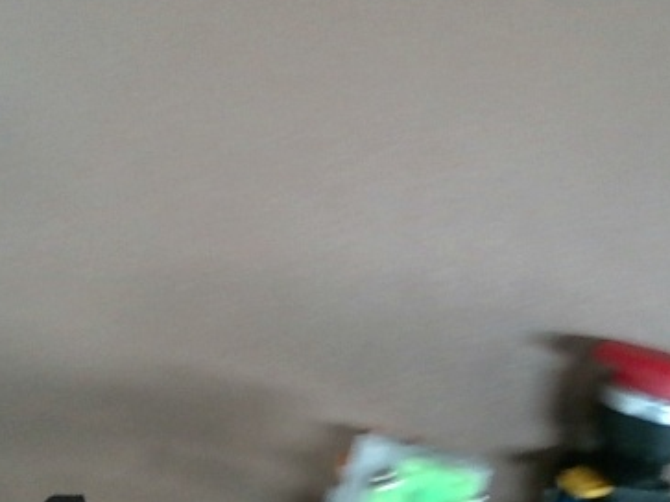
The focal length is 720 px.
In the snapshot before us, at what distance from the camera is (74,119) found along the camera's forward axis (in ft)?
0.618

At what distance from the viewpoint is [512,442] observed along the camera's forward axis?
225 mm

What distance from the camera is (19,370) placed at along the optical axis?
0.619 feet

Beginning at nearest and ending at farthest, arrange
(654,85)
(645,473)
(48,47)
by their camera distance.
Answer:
(48,47) → (645,473) → (654,85)

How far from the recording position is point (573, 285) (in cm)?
22.7

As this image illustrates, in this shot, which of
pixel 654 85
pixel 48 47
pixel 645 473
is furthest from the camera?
pixel 654 85

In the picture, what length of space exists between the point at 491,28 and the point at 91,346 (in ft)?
0.483

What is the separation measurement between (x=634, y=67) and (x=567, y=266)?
67mm

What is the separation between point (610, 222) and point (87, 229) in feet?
0.521

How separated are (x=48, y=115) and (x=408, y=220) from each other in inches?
4.04

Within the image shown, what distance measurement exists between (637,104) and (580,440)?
0.110m

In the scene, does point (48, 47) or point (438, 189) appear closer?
point (48, 47)

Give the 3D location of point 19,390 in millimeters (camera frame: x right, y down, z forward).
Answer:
(-84, 37, 189)

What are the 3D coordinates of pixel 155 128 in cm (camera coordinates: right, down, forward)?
(-4.8, -3.3, 19.4)

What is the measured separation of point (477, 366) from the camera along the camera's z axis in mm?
221

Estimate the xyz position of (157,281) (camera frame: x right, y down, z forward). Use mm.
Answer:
(-48, 8, 196)

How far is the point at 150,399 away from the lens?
0.197m

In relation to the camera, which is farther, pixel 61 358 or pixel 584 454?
pixel 584 454

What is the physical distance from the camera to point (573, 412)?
230mm

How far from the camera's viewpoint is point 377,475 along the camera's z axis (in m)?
0.191

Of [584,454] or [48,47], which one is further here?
[584,454]

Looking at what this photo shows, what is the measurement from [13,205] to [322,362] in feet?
0.307

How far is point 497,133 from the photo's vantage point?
0.218m
